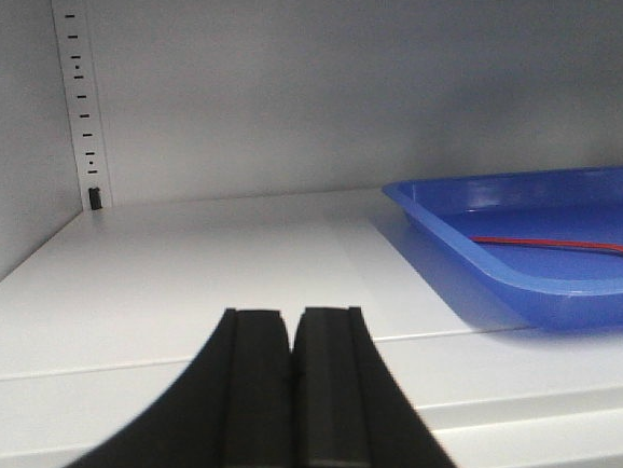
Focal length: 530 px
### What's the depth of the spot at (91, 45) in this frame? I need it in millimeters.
about 531 millimeters

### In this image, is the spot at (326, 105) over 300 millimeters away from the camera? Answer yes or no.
yes

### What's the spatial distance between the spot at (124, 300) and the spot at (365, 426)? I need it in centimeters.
about 27.5 centimeters

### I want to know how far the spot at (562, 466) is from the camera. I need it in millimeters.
about 185 millimeters

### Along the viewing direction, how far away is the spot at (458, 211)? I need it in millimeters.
about 471 millimeters

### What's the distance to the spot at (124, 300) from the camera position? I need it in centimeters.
about 32.4 centimeters

